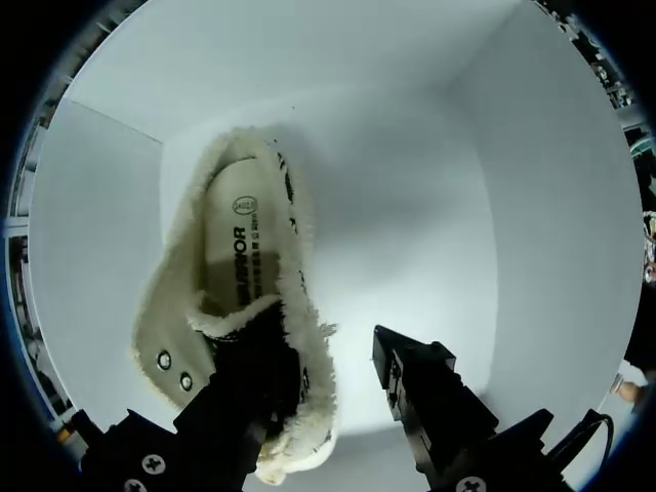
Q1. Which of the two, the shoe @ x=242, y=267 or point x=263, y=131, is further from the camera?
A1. Point x=263, y=131

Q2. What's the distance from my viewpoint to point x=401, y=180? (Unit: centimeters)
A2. 14.8 cm

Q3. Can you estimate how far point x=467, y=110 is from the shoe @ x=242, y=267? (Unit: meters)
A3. 0.218 m

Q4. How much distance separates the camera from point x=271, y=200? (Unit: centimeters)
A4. 10.4 cm

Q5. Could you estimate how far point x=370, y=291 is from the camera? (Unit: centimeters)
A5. 15.2 cm

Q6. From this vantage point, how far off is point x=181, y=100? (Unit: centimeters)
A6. 10.2 cm

